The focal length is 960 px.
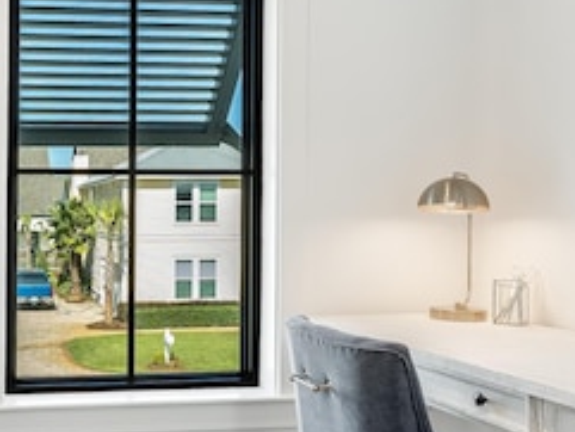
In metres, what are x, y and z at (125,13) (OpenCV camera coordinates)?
(-0.55, -0.68, 3.23)

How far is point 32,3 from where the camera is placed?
10.3ft

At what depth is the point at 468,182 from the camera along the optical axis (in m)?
3.05

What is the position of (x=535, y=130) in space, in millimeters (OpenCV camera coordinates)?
(764, -262, 3105)

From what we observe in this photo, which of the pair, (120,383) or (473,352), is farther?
(120,383)

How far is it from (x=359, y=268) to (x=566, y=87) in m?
0.87

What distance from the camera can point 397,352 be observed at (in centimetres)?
202

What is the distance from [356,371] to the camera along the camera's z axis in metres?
2.07

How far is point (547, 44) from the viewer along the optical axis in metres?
3.06

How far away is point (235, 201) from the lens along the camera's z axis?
338 centimetres

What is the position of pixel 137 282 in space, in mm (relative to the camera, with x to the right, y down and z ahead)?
(-515, 229, 3239)

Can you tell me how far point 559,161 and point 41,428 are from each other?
5.88ft

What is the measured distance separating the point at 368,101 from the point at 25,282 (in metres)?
1.32

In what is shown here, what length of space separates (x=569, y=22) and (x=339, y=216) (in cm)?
92

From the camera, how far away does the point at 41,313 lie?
124 inches

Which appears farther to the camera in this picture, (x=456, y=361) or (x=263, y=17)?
(x=263, y=17)

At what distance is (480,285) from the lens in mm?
3399

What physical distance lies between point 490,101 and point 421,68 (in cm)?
26

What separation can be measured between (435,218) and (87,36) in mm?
1343

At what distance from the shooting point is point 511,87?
3.25 meters

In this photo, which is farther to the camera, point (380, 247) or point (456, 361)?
point (380, 247)
